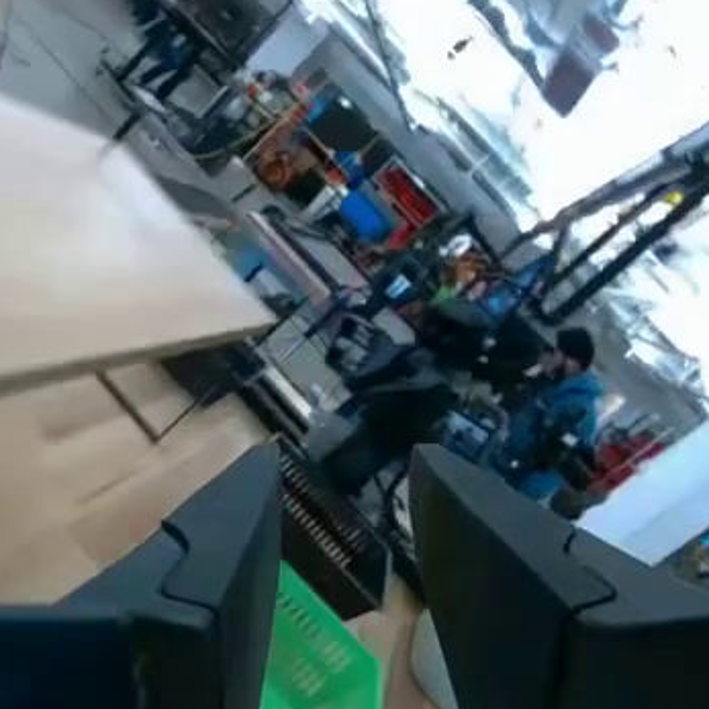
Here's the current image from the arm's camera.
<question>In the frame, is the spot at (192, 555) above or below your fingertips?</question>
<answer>Below.</answer>
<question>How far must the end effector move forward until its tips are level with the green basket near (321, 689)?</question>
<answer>Roughly 25.1 centimetres.</answer>
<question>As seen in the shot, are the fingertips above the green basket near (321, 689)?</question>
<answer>Yes.</answer>
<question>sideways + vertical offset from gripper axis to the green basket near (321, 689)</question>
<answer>Right by 0.6 centimetres, then down by 31.0 centimetres.</answer>
